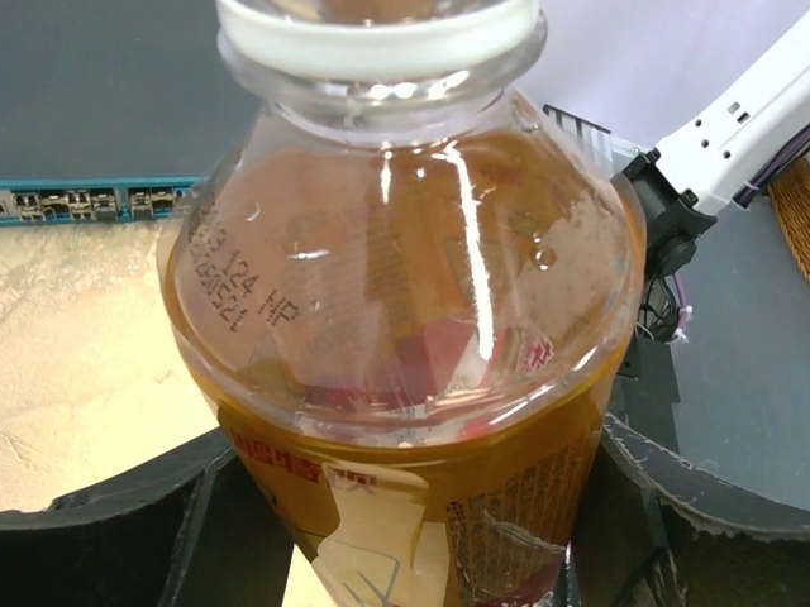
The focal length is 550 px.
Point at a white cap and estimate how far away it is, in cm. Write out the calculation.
Pixel: (391, 51)
Endpoints: (228, 40), (523, 40)
Size in pixels = 523 − 228 = 295 px
True size ≈ 3.3 cm
Distance from the camera = focal length × true size / size in pixels = 550 × 3.3 / 295 = 6.2 cm
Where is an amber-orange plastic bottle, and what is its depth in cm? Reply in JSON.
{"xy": [403, 264], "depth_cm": 6.5}
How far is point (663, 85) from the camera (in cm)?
69.1
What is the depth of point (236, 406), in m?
0.065
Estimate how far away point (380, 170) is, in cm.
6.6
